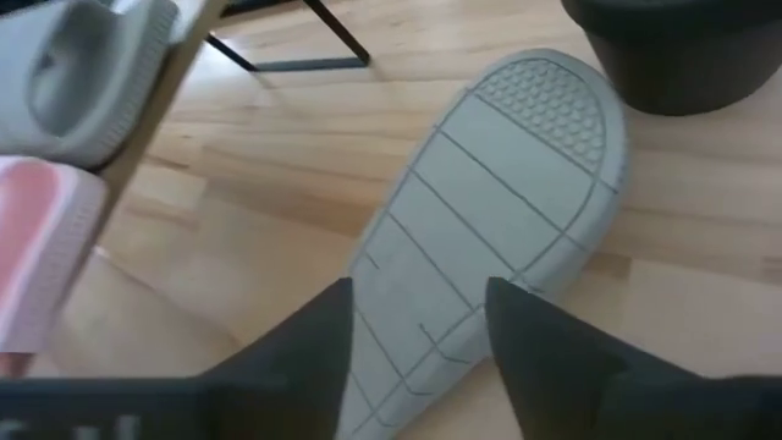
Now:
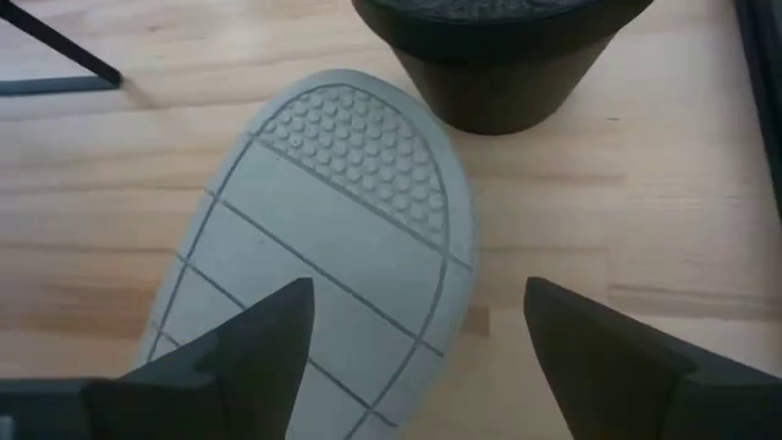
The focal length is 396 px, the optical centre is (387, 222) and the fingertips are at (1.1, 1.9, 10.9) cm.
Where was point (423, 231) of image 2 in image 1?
[582, 161]
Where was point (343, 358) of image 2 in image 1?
[505, 239]
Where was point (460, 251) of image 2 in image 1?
[608, 177]
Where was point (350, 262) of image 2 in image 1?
[523, 177]
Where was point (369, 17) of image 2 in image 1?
[569, 7]
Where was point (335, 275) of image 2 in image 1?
[510, 184]
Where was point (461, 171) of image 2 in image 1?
[621, 122]
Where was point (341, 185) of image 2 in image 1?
[526, 126]
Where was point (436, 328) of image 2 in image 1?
[579, 227]
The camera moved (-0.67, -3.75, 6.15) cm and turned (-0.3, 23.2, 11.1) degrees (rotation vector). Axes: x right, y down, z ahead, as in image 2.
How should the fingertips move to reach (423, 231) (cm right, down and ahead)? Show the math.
Match in image 1: (582, 161)
Lens distortion: small
Without the rotation = (582, 161) rotated by (0.3, -23.2, -11.1) degrees = (395, 147)
Disparity in y = 147 - 231 = -84 px
Pixels from centre = 147 - 222 = -75 px
Depth = (focal length × move down - pixels from centre × move ahead) / disparity = (396 × (-3.75) - (-75) × 6.15) / (-84) = (-1485 - (-461.25)) / (-84) = -1023.75 / (-84) = 12.2 cm
Right of the camera = (x - centre x) × depth / focal length = (423 - 387) × 12.2 / 396 = 1.1 cm
Down from the camera = (y - centre y) × depth / focal length = (231 - 222) × 12.2 / 396 = 0.3 cm
From the fingertips = (right, down, depth) - fingertips = (1.1, 0.3, 12.2) - (1.1, 1.9, 10.9) = (0.0, -1.6, 1.3) cm
Is that point where the fingertips would close? no
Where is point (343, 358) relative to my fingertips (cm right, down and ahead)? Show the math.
Match in image 1: (505, 239)
Lens distortion: small
Without the rotation = (505, 239) rotated by (0.3, -23.2, -11.1) degrees = (343, 229)
Disparity in y = 229 - 358 = -129 px
Pixels from centre = 229 - 222 = 7 px
Depth = (focal length × move down - pixels from centre × move ahead) / disparity = (396 × (-3.75) - 7 × 6.15) / (-129) = (-1485 - 43.05) / (-129) = -1528.05 / (-129) = 11.8 cm
Right of the camera = (x - centre x) × depth / focal length = (343 - 387) × 11.8 / 396 = -1.3 cm
Down from the camera = (y - centre y) × depth / focal length = (358 - 222) × 11.8 / 396 = 4.1 cm
From the fingertips = (right, down, depth) - fingertips = (-1.3, 4.1, 11.8) - (1.1, 1.9, 10.9) = (-2.4, 2.2, 0.9) cm
Is that point where the fingertips would close? no
